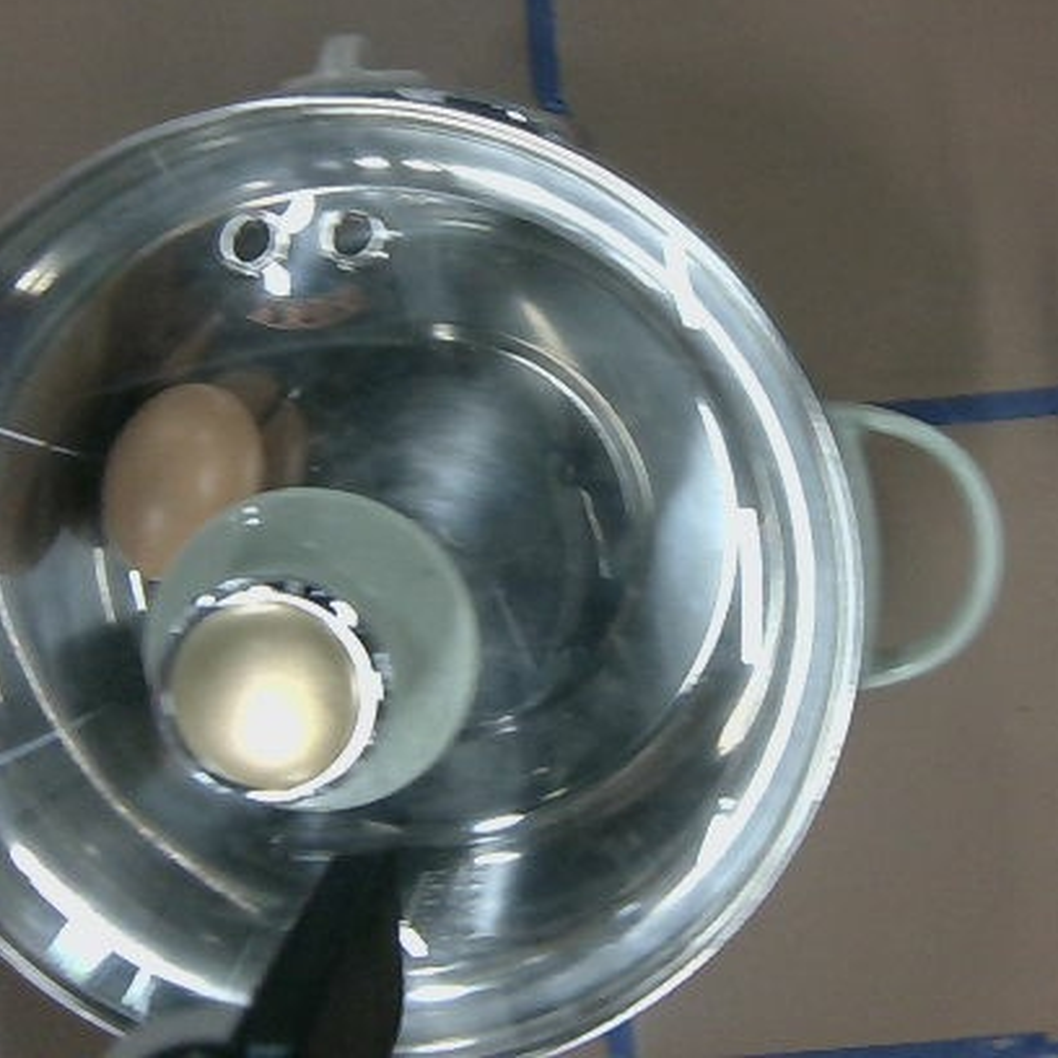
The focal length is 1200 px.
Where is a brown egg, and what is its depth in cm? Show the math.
Position in the image: (185, 460)
Opposite edges: (105, 531), (246, 408)
Apparent size = √((246 - 105)² + (531 - 408)²) = 187 px
Physical size ≈ 5.1 cm
Depth = focal length · physical size / apparent size = 1200 · 5.1 / 187 = 32.7 cm
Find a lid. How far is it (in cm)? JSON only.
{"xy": [553, 338], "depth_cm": 35.8}
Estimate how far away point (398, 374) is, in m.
0.369
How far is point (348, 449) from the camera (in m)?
0.373
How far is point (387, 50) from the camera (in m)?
0.399
